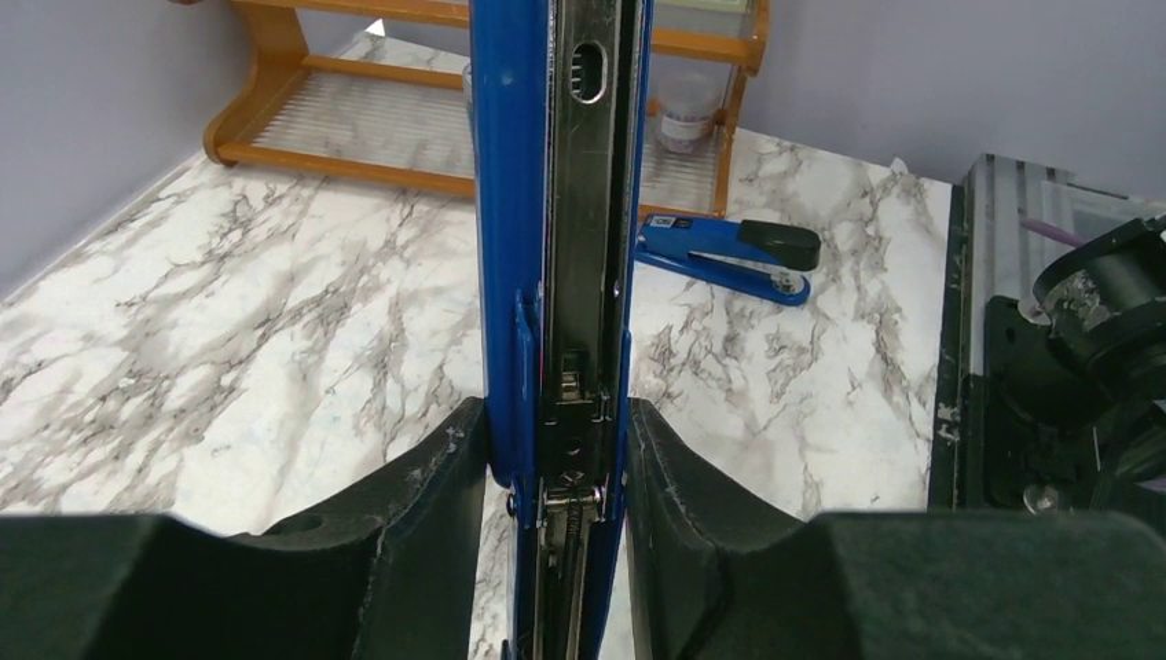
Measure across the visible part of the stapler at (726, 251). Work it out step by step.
Real size ≈ 5.5 cm
Endpoints: (717, 285), (735, 223)
Size in the image = √((735 − 717)² + (285 − 223)²) = 65 px
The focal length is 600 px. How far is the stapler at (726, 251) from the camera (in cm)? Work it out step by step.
Distance = focal length × real size / size in the image = 600 × 5.5 / 65 = 50.8 cm
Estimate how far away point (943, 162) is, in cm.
64.6
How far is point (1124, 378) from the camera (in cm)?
34.5
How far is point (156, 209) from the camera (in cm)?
54.5
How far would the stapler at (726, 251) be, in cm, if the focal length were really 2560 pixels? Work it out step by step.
Distance = focal length × real size / size in the image = 2560 × 5.5 / 65 = 216.6 cm
